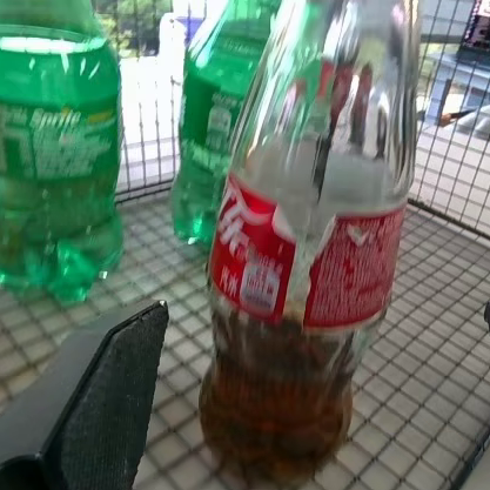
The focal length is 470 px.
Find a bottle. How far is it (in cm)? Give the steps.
Position in the image: (306, 248)
Edges: (218, 218), (397, 253)
Span in the image = √((397 - 218)² + (253 - 218)²) = 182 px
True span ≈ 4.9 cm
Distance = focal length × true span / span in the image = 470 × 4.9 / 182 = 12.7 cm
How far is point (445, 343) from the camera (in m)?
0.243
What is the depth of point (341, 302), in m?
0.123
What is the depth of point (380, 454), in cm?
18.3
